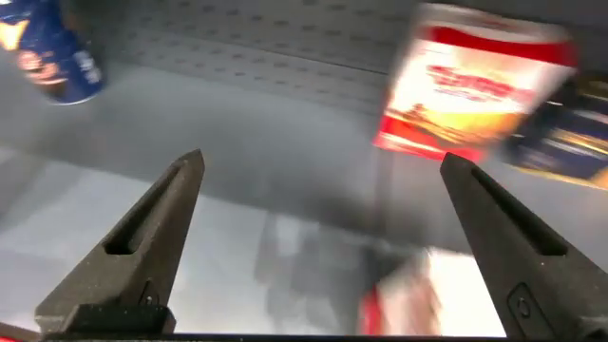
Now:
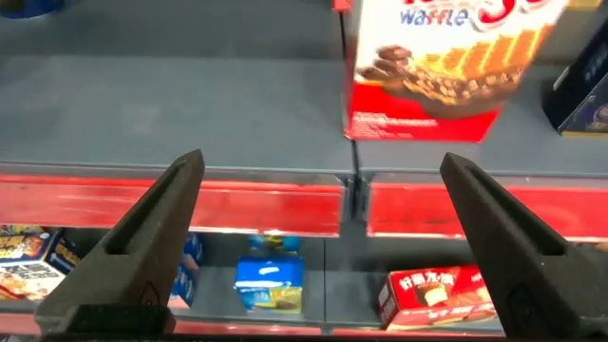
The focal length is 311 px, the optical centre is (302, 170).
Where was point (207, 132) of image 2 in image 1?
[229, 323]
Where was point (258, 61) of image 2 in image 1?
[289, 222]
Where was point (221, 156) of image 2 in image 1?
out of view
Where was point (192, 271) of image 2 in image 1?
hidden
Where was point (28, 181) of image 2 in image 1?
out of view
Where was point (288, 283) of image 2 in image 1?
out of view
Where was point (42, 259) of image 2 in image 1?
hidden
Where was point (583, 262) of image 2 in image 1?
on the gripper
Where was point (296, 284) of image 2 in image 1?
out of view
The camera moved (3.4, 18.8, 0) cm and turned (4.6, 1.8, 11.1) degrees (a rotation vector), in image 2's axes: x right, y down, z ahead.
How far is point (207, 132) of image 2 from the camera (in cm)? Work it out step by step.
Same point in image 1: (229, 323)
Lens distortion: small
With the camera's turn undone = (229, 323) rotated by (-4.6, -1.8, -11.1) degrees = (250, 369)
Parallax in y = 369 − 132 = 237 px
Pixels from centre = 369 − 170 = 199 px
Depth = (focal length × move down − pixels from centre × move ahead) / parallax = (311 × 18.8 − 199 × 0) / 237 = (5846.8 − 0) / 237 = 5846.8 / 237 = 24.7 cm
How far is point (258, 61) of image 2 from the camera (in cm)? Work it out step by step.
Same point in image 1: (289, 222)
Lens distortion: small
With the camera's turn undone = (289, 222) rotated by (-4.6, -1.8, -11.1) degrees = (292, 251)
Parallax in y = 251 − 61 = 190 px
Pixels from centre = 251 − 170 = 81 px
Depth = (focal length × move down − pixels from centre × move ahead) / parallax = (311 × 18.8 − 81 × 0) / 190 = (5846.8 − 0) / 190 = 5846.8 / 190 = 30.8 cm
